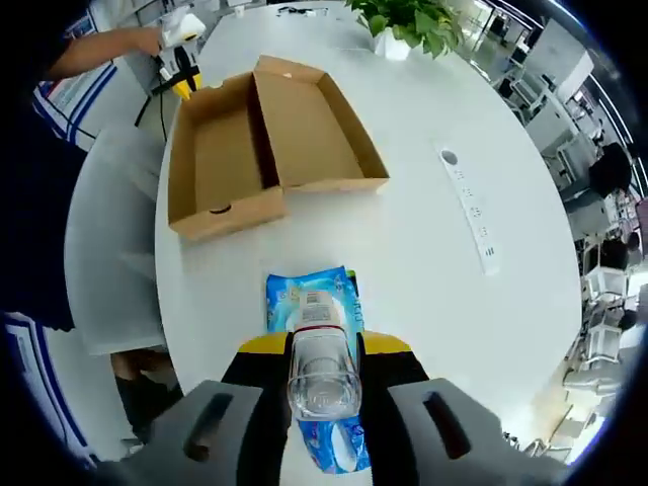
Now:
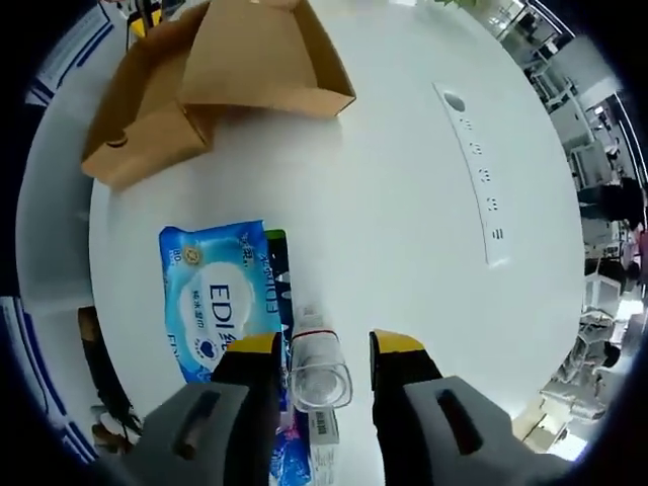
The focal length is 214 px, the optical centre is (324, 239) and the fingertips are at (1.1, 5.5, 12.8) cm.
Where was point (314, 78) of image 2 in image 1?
[355, 160]
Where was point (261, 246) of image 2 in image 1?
[349, 282]
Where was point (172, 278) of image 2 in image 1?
[279, 311]
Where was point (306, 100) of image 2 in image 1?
[363, 186]
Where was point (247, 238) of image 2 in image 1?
[339, 277]
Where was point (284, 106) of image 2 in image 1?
[346, 188]
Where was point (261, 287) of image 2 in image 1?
[351, 310]
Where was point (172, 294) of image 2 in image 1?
[279, 322]
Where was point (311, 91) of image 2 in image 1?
[365, 179]
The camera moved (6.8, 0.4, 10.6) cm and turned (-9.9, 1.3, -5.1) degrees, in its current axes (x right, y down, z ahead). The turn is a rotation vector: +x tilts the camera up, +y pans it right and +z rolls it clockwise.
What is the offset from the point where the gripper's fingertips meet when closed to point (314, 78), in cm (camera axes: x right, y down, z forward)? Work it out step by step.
In image 1: (355, 160)
Lens distortion: too large to triangulate
Depth ~ 20.1 cm
Right of the camera ~ -1.2 cm
Down from the camera ~ -19.2 cm
From the fingertips = (right, down, depth) - fingertips = (-1.2, -19.2, 20.1) - (1.1, 5.5, 12.8) = (-2.3, -24.7, 7.3) cm
Would closing now pinch that exact spot? no
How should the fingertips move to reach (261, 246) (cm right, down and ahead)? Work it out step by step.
In image 1: (349, 282)
Lens distortion: small
Corrected for the turn = (349, 282) rotated by (9.9, -1.3, 5.1) degrees = (341, 246)
Parallax in x = 341 - 261 = 80 px
Pixels from centre = 341 - 324 = 17 px
Depth = (focal length * move right - pixels from centre * move ahead) / parallax = (214 * 6.8 - 17 * 10.6) / 80 = (1455.2 - 180.2) / 80 = 1275 / 80 = 15.9 cm
Right of the camera ~ -4.9 cm
Down from the camera ~ 0.6 cm
From the fingertips = (right, down, depth) - fingertips = (-4.9, 0.6, 15.9) - (1.1, 5.5, 12.8) = (-6.0, -4.9, 3.1) cm
Would closing now pinch that exact spot? no
